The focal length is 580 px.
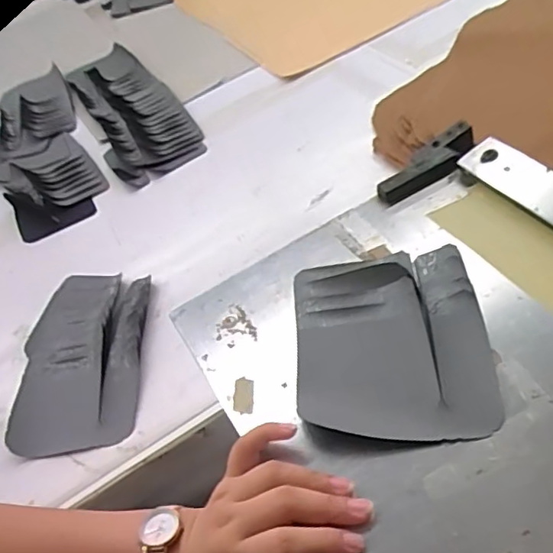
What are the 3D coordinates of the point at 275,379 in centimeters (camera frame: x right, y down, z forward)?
(-0.1, 7.3, 40.7)

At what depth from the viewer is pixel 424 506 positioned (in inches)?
12.96

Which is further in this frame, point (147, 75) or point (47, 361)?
point (147, 75)

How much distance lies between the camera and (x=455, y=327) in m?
0.40

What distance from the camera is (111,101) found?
1011 millimetres

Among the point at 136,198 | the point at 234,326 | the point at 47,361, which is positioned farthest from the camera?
the point at 136,198

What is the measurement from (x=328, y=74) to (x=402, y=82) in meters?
0.13

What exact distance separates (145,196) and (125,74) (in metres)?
0.41

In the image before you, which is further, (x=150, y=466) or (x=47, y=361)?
(x=47, y=361)

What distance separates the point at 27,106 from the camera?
1.05 meters

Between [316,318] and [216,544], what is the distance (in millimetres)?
168

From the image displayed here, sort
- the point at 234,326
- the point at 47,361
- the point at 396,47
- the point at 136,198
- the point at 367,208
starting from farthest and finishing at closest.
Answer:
the point at 396,47
the point at 136,198
the point at 47,361
the point at 367,208
the point at 234,326

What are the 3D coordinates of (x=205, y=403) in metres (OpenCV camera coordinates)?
(-0.067, 0.120, 0.543)

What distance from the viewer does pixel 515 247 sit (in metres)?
0.44

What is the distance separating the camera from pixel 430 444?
0.35 meters

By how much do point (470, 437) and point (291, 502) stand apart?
0.12 meters

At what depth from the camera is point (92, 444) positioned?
54.3cm

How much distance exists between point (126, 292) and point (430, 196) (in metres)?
0.38

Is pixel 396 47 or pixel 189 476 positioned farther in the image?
pixel 396 47

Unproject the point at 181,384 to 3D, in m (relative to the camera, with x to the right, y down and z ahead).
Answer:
(-0.093, 0.106, 0.565)

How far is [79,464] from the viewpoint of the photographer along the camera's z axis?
535 millimetres

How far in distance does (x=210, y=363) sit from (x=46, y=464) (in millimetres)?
234

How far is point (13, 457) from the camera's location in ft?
1.82
